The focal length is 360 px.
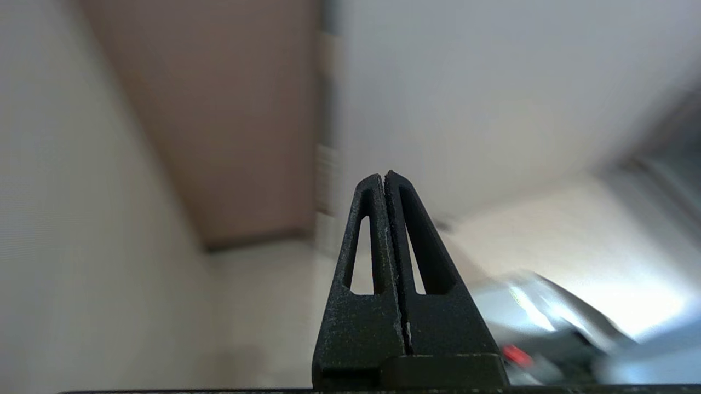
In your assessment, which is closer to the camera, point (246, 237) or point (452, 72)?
point (452, 72)

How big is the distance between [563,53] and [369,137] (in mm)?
364

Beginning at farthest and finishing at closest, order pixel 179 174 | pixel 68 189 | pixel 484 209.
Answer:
1. pixel 484 209
2. pixel 179 174
3. pixel 68 189

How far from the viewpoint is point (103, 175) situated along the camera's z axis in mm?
379

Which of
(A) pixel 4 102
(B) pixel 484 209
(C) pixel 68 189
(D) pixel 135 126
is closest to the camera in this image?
(A) pixel 4 102

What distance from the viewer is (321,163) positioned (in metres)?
0.707

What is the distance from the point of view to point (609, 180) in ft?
3.465

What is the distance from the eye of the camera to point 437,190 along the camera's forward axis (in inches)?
32.77

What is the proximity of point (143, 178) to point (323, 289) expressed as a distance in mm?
448

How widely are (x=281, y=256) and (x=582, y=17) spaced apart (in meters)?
0.731

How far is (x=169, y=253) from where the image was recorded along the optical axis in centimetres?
56.6

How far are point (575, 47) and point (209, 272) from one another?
84.8 cm

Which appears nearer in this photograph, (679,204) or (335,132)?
(335,132)

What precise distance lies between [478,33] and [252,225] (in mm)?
630

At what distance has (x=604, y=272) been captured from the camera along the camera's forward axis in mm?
912

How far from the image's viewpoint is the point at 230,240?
856mm

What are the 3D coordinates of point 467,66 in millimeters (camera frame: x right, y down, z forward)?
(182, -216, 562)

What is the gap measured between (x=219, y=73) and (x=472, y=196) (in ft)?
2.137

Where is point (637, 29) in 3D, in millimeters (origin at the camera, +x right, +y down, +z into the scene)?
(503, -305, 625)

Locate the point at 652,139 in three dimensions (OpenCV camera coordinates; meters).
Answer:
(0.838, -0.177, 0.987)

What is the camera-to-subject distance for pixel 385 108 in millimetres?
574

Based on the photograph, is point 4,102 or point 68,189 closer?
point 4,102

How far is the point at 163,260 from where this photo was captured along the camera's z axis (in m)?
0.529
